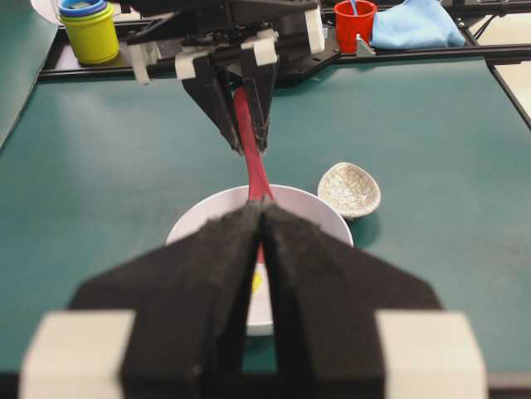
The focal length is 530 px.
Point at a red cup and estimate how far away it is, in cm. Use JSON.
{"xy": [355, 23], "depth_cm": 75.0}
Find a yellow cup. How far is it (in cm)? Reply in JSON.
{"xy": [90, 36], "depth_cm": 77.0}
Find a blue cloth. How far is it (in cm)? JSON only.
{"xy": [415, 27], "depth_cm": 78.8}
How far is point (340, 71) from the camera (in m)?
0.749
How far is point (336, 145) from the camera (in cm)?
61.3
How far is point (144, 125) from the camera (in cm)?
67.0
